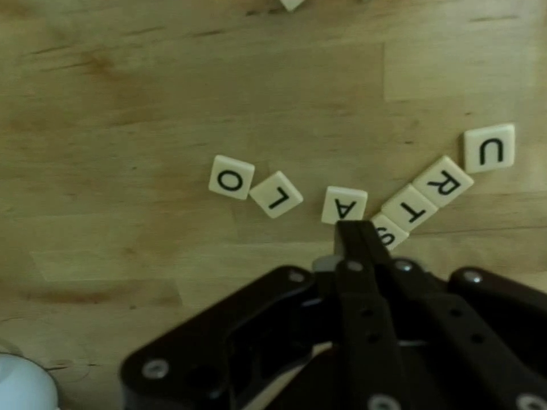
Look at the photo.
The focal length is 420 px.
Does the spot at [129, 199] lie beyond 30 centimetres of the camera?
No

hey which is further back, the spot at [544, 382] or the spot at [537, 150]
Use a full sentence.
Out of the spot at [544, 382] and the spot at [537, 150], the one further from the camera is the spot at [537, 150].

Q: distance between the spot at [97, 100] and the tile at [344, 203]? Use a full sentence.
The 3D distance between the spot at [97, 100] and the tile at [344, 203] comes to 11.9 centimetres.

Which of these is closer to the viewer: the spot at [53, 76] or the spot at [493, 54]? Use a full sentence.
Of the spot at [493, 54] and the spot at [53, 76], the one nearer the lens is the spot at [493, 54].

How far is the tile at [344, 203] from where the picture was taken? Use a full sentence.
Judging by eye, the tile at [344, 203] is 19.3 centimetres from the camera.

